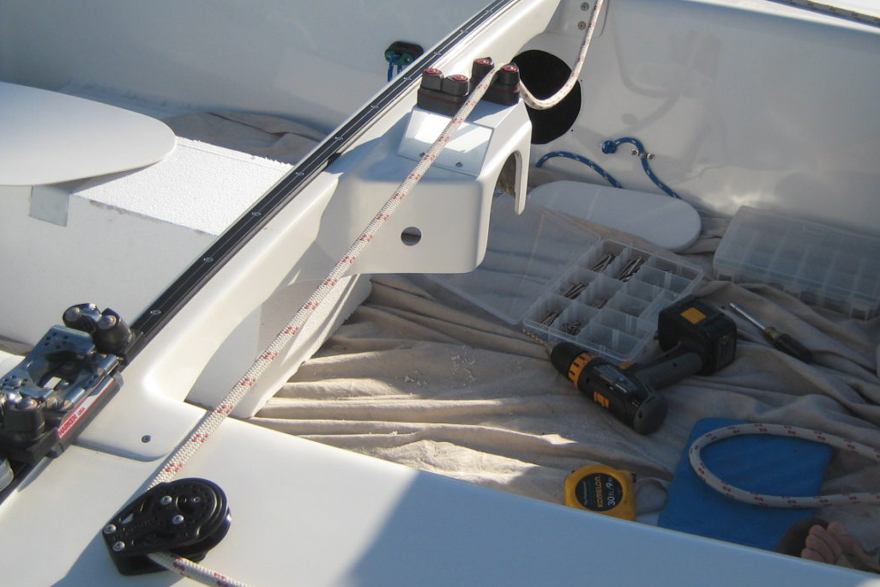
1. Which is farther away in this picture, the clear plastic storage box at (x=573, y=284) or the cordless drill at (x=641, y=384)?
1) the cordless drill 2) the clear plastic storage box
2
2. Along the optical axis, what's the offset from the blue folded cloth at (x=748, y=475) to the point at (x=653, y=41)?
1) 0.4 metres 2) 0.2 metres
1
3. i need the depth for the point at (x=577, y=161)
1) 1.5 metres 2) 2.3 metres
2
